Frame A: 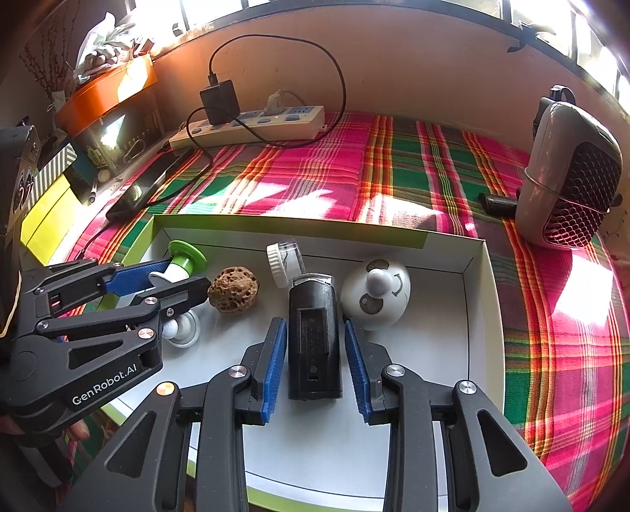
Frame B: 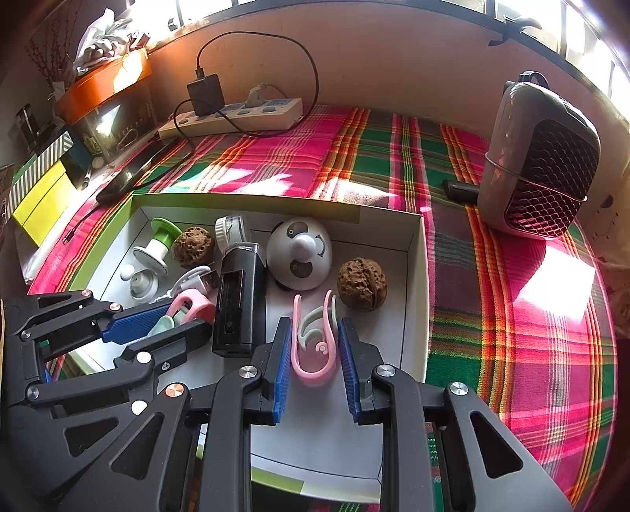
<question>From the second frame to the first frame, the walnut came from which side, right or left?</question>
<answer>Right</answer>
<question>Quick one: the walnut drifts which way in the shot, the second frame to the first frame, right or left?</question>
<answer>Left</answer>
